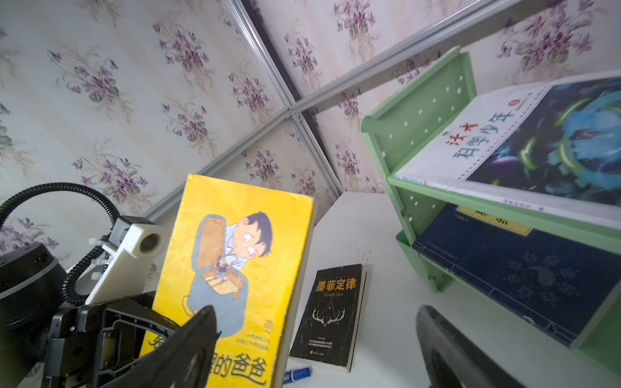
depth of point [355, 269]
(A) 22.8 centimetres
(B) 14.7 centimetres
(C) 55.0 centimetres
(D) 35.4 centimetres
C
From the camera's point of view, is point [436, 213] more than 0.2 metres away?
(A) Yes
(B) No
A
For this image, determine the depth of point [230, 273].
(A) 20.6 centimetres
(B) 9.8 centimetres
A
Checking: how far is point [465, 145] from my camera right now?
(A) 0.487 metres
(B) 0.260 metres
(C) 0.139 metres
B
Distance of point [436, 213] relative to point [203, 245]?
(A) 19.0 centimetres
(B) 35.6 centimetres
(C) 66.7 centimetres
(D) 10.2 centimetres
B
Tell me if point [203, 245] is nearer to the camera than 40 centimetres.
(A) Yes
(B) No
A
